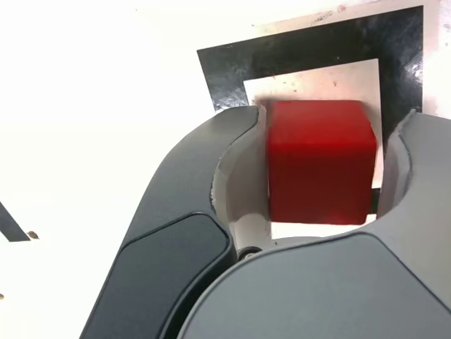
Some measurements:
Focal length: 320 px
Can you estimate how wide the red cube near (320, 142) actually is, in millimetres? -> 37 millimetres
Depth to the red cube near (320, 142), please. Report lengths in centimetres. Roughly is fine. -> 11 centimetres
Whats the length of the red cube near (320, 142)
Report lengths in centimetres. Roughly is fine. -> 5 centimetres
